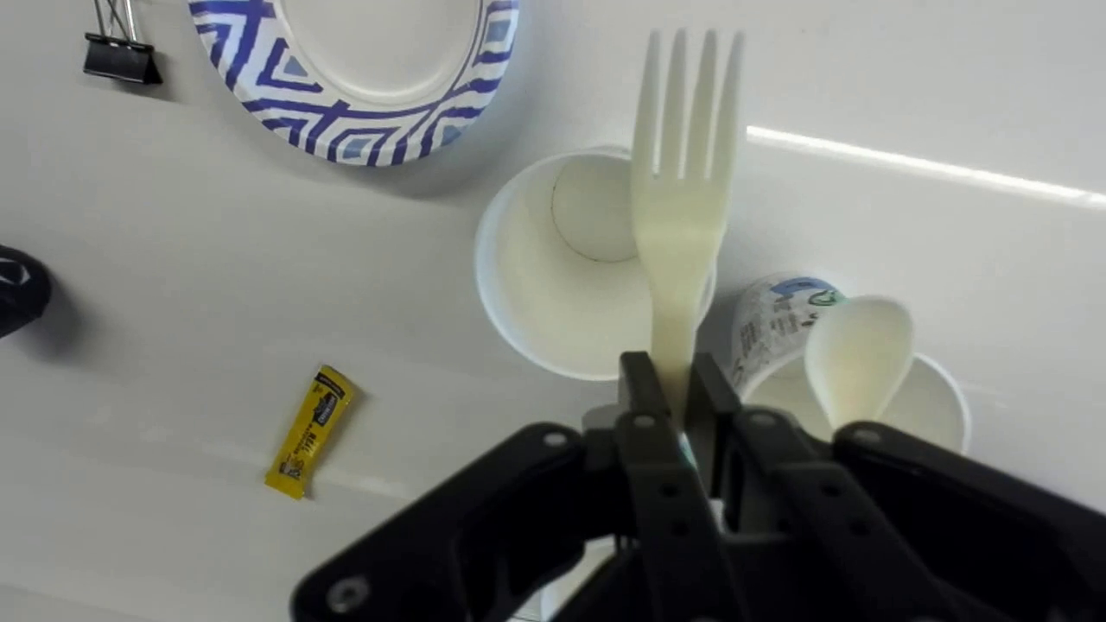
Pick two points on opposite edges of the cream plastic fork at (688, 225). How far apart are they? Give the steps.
Actual size ≈ 2.4 cm
Opposite edges: (630, 218), (725, 230)
Size in pixels = √((725 - 630)² + (230 - 218)²) = 96 px
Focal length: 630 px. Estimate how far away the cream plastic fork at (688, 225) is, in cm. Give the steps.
Depth = focal length × actual size / size in pixels = 630 × 2.4 / 96 = 15.8 cm
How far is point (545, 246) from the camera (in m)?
0.309
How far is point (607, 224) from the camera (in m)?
0.326
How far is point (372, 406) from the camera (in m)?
0.403
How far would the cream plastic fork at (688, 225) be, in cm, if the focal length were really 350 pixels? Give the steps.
Depth = focal length × actual size / size in pixels = 350 × 2.4 / 96 = 8.8 cm
